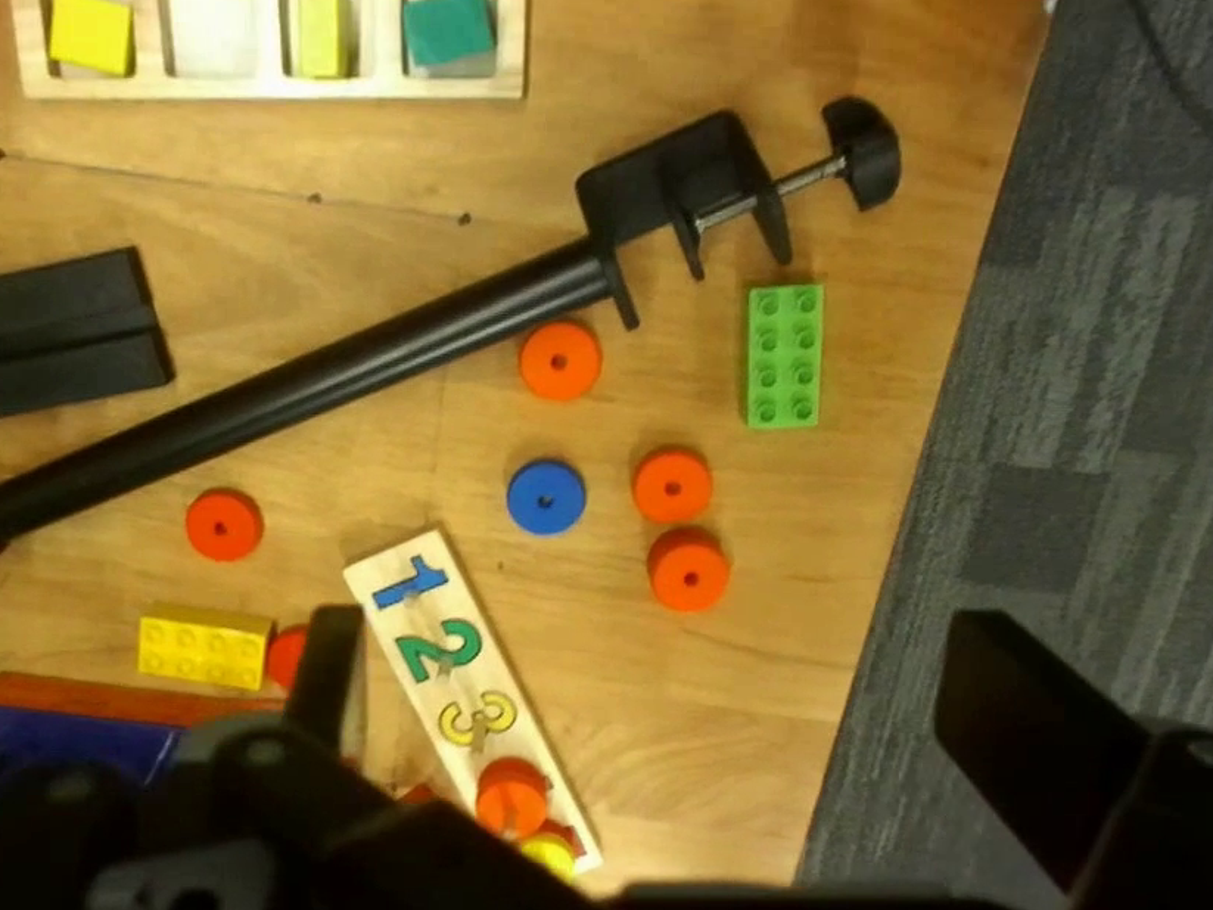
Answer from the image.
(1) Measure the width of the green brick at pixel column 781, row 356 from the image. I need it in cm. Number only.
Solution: 3.5
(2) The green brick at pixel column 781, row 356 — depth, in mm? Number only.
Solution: 479
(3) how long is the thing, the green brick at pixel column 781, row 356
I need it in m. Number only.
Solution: 0.064
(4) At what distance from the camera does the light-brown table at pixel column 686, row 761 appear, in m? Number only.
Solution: 0.579
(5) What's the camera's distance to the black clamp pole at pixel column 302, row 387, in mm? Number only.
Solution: 477
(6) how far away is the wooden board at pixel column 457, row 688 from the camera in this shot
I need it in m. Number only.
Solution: 0.560
